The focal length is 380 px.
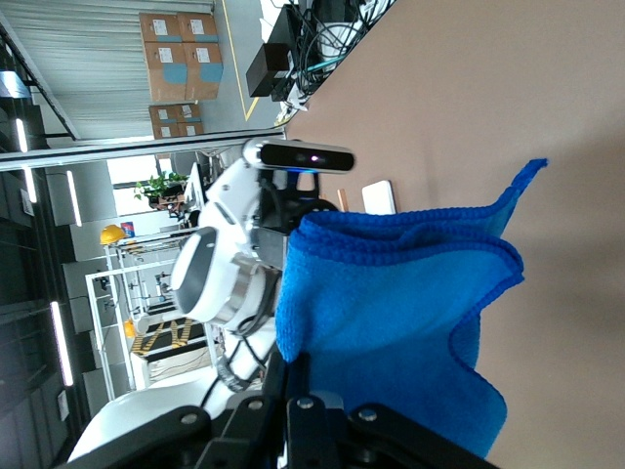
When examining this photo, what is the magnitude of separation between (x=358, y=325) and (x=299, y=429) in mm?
62

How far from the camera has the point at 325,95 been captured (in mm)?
945

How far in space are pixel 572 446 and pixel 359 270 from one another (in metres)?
0.536

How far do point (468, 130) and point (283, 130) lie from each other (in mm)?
775

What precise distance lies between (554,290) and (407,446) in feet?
1.560

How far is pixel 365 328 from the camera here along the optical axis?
0.518 ft

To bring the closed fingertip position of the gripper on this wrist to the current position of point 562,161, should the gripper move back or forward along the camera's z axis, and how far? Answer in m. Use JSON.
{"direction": "forward", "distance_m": 0.279}

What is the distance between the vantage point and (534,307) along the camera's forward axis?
1.659ft

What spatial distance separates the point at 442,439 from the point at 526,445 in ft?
1.944

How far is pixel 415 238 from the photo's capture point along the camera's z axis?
0.502 feet

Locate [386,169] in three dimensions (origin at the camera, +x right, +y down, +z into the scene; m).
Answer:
(0.144, -0.134, 0.762)

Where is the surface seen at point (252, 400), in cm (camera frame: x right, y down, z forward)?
(-2.0, 5.2, 11.9)

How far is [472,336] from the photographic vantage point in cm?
17.5

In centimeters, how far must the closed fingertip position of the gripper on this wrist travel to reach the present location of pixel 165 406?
45.2

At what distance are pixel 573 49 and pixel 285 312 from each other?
0.462 metres

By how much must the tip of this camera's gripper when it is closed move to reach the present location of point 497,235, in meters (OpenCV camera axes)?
(0.092, -0.060, 0.004)

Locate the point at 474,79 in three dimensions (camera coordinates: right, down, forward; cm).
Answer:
(22.7, -22.3, 53.4)

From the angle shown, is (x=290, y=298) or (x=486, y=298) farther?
(x=486, y=298)

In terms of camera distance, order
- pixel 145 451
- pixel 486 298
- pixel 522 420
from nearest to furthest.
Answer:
pixel 145 451 < pixel 486 298 < pixel 522 420

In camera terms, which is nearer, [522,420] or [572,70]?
[572,70]

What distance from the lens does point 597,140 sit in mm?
406

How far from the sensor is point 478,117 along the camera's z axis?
53.9 centimetres

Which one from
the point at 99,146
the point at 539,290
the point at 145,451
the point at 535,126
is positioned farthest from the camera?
the point at 99,146

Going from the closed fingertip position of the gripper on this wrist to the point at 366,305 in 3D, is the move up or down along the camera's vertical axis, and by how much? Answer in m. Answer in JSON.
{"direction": "up", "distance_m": 0.032}

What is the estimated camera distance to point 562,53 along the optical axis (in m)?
0.425

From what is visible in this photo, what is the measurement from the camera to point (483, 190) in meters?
0.550

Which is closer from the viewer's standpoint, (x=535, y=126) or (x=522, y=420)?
(x=535, y=126)
